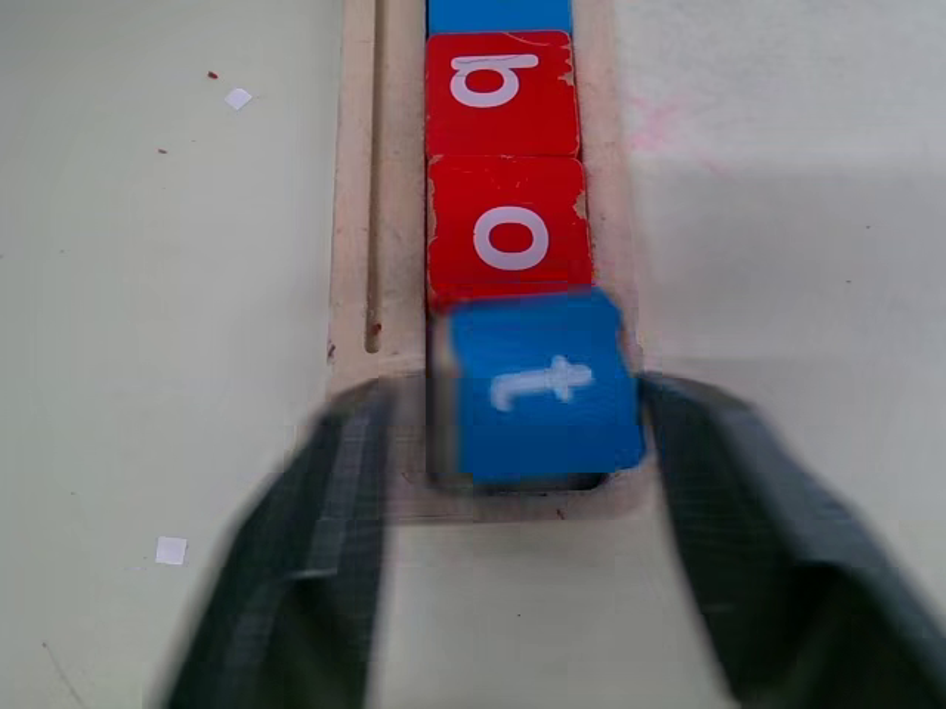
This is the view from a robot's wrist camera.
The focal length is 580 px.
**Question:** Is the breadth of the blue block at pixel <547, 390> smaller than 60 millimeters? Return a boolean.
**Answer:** True

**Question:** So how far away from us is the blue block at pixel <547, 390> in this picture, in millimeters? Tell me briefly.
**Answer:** The depth of the blue block at pixel <547, 390> is 98 millimeters.

